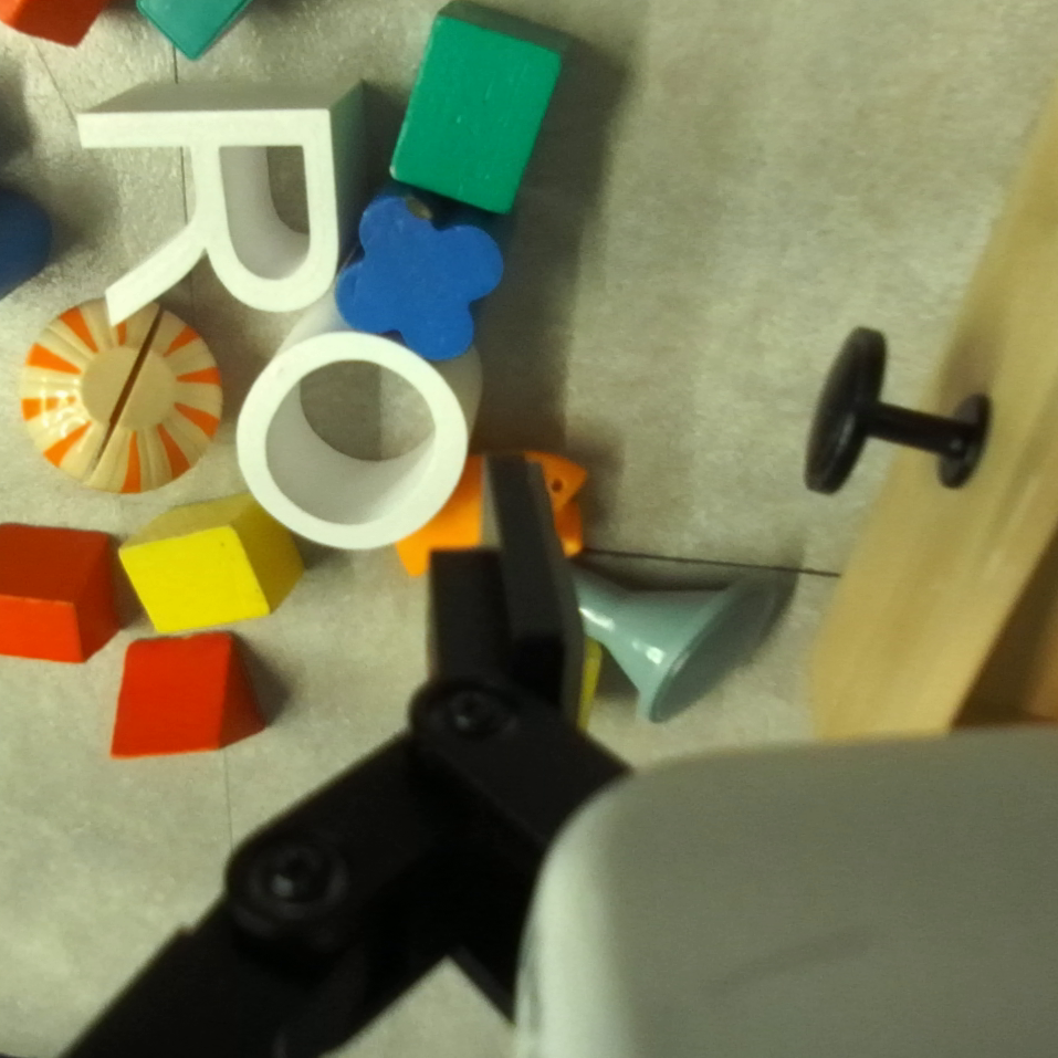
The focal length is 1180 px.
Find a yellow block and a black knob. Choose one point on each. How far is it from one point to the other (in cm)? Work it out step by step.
Yellow block: at (216, 571), depth ≈ 35.3 cm
Black knob: at (857, 417), depth ≈ 20.0 cm
Gap across the image ≈ 13.6 cm
Depth gap = 35.3 − 20.0 = 15.3 cm
Straight-line distance = √(gap across the image² + depth gap²) = √(13.6² + 15.3²) = 20.5 cm
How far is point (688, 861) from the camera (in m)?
0.07
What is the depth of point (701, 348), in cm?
33.0
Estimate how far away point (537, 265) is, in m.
0.33
